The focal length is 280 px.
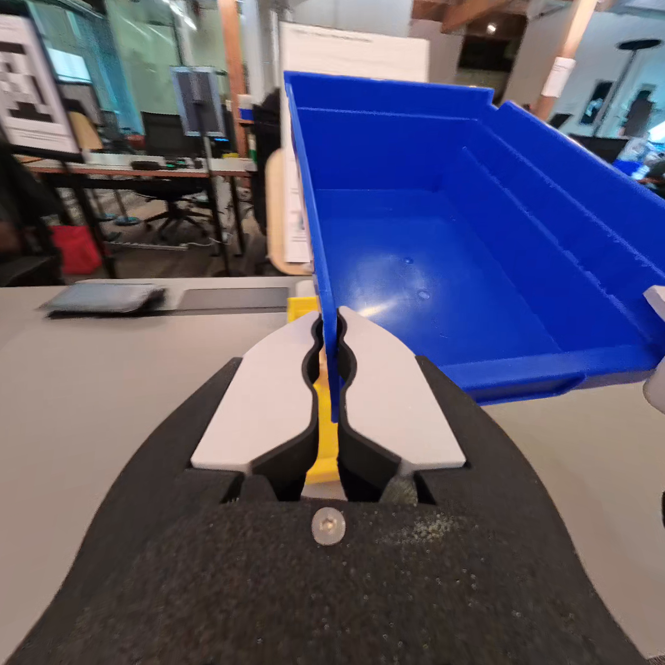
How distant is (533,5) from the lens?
4772 millimetres

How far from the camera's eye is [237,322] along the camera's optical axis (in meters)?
0.60

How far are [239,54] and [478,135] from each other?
5170 millimetres

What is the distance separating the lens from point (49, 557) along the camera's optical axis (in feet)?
0.92

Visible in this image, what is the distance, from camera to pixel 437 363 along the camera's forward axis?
20.7 cm

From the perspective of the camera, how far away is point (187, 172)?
196.4 cm

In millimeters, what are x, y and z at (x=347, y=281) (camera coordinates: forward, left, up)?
(246, -13, 45)

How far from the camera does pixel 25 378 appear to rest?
454 mm

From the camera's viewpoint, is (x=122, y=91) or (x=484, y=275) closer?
(x=484, y=275)

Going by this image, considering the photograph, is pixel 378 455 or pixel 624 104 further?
pixel 624 104

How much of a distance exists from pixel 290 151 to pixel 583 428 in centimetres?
68.7

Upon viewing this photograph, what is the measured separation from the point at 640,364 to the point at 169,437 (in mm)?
224

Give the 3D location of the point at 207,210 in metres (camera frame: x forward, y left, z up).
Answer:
(3.356, 1.502, 1.464)

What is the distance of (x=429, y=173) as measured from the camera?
329 millimetres

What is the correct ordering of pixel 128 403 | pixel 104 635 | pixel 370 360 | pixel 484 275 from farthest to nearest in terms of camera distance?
pixel 128 403
pixel 484 275
pixel 370 360
pixel 104 635

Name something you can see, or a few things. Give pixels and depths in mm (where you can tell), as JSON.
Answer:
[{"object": "yellow box", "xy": [325, 442]}, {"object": "grey table", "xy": [107, 396], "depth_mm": 435}, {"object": "blue box", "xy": [450, 251], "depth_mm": 279}]

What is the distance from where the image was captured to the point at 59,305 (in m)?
0.57

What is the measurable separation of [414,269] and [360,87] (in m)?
0.18
